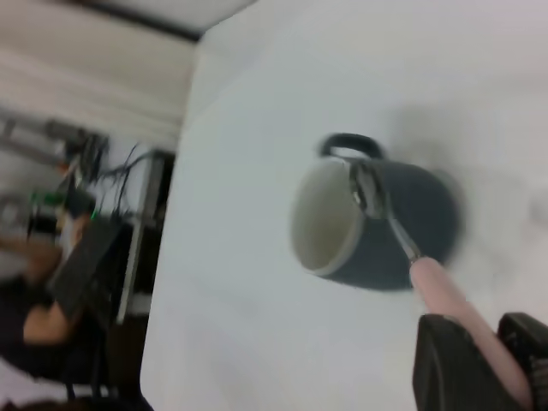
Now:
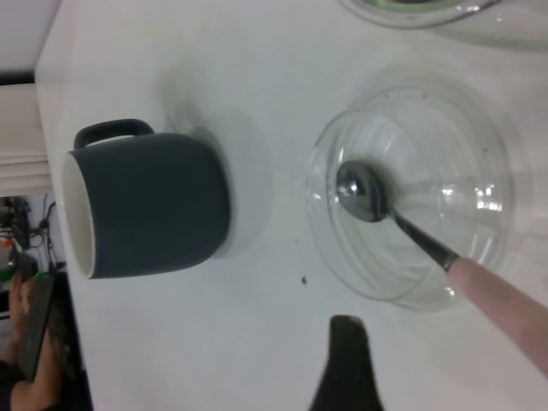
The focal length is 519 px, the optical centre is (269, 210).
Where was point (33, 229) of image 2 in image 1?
[106, 170]
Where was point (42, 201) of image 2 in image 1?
[131, 148]
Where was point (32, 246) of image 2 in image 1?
[98, 185]
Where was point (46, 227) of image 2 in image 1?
[125, 173]
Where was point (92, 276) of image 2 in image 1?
[324, 276]
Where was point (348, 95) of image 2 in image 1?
out of view
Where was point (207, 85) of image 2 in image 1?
[476, 136]
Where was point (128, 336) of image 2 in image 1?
[229, 318]
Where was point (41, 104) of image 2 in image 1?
[196, 69]
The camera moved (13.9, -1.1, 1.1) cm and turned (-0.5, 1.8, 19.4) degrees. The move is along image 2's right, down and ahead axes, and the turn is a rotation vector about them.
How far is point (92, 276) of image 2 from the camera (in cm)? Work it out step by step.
In image 1: (324, 276)
Lens distortion: small
Without the rotation = (324, 276) rotated by (0.5, -1.8, -19.4) degrees = (326, 252)
Parallax in x = 326 - 92 = 234 px
Pixels from centre = 326 - 269 = 57 px
Depth = (focal length * move right - pixels from centre * move ahead) / parallax = (519 * 13.9 - 57 * 1.1) / 234 = (7214.1 - 62.7) / 234 = 7151.4 / 234 = 30.6 cm
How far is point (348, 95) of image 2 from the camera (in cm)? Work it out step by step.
In image 1: out of view, so can't triangulate
Depth by eye ~ 22.5 cm
